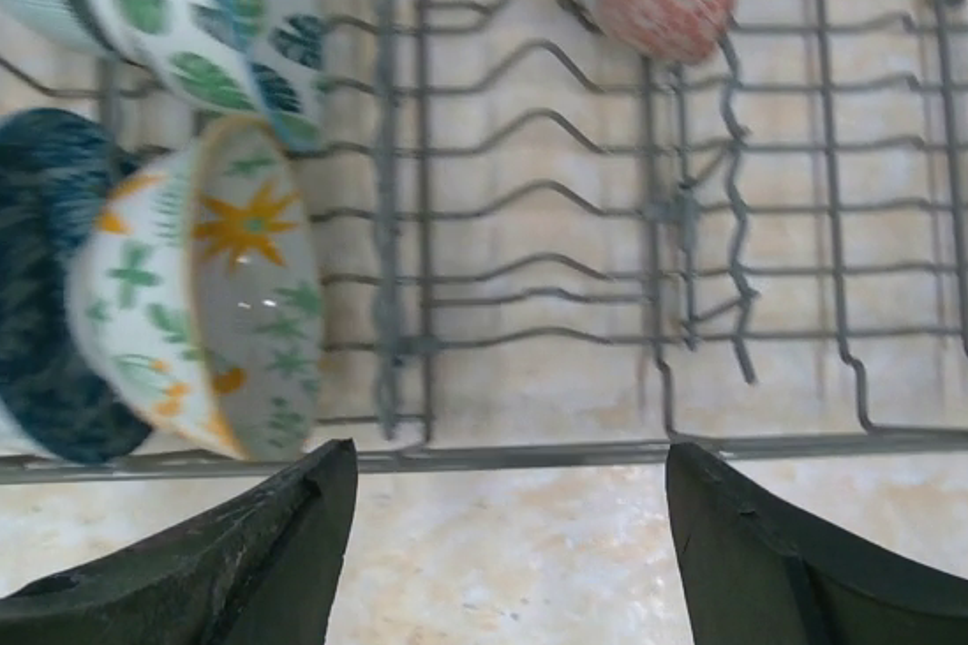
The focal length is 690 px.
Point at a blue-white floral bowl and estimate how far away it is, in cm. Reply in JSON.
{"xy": [41, 177], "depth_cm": 24.0}
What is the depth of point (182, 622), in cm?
7.1
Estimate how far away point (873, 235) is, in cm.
32.1
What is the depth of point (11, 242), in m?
0.244
